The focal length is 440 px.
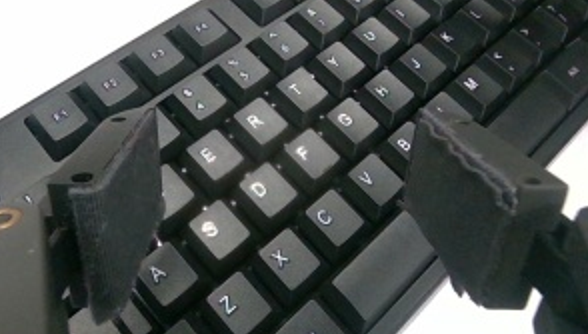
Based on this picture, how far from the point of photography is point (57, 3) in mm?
174

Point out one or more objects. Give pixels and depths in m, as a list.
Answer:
- keyboard (303,141): 0.138 m

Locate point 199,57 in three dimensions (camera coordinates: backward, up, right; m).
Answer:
(-0.149, 0.038, -0.033)

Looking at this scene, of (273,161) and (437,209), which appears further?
(273,161)

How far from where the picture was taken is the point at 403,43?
16.5 cm

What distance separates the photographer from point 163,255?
11.6cm

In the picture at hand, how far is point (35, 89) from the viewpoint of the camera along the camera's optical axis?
154 millimetres

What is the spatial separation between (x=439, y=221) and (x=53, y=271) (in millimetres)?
66

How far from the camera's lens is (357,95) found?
0.153 metres

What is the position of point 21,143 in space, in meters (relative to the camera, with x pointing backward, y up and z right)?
(-0.126, 0.007, -0.084)

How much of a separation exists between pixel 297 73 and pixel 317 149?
1.15 inches

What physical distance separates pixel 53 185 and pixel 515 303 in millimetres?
78

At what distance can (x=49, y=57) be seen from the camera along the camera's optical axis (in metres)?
0.162

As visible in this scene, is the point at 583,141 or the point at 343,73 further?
the point at 583,141

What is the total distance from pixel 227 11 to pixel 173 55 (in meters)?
0.030

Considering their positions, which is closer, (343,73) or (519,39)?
(343,73)

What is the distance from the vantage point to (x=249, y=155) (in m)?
0.137

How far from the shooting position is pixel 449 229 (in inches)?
3.08
